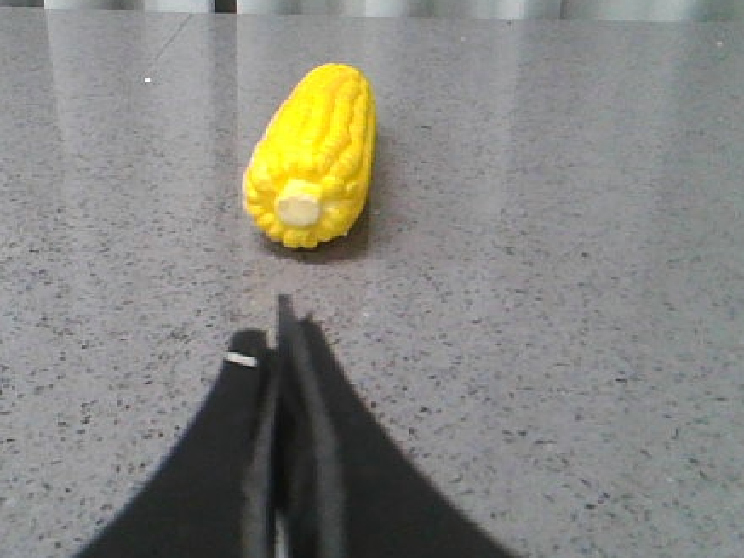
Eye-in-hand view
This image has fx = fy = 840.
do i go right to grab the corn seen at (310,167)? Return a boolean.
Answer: True
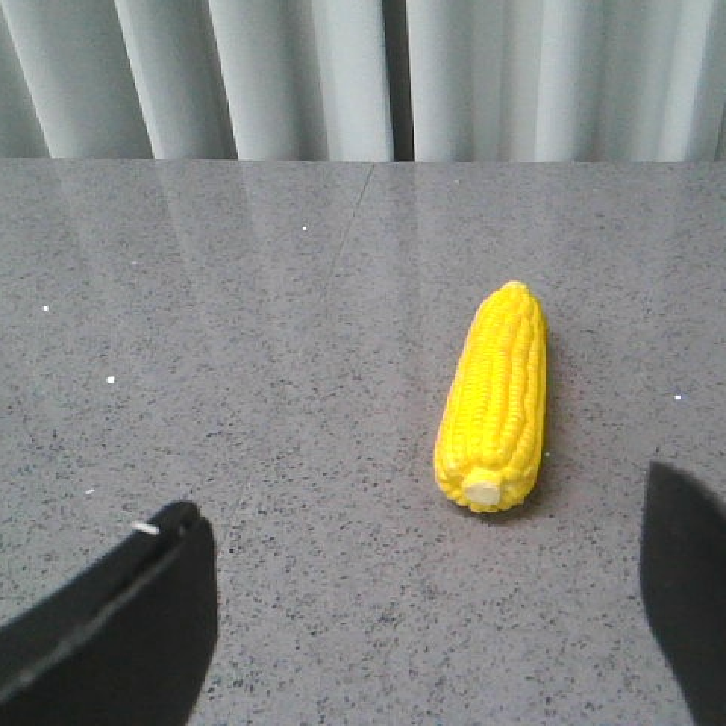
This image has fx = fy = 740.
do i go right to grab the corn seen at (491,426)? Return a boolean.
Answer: True
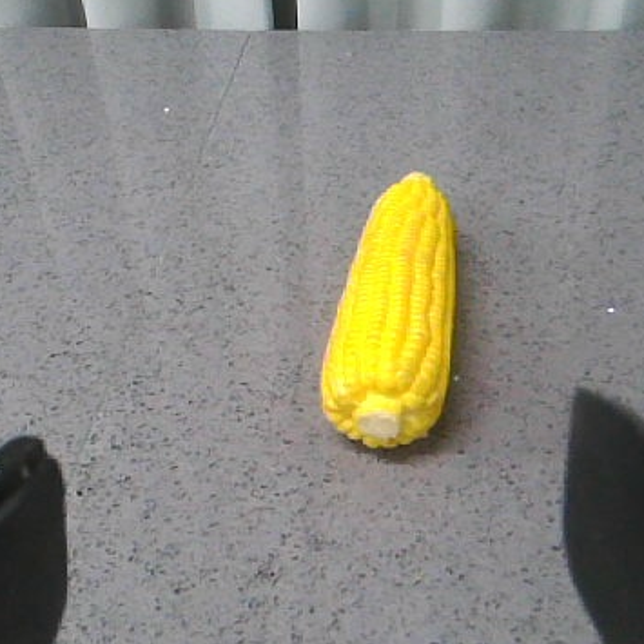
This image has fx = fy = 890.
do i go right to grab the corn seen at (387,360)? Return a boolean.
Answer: True
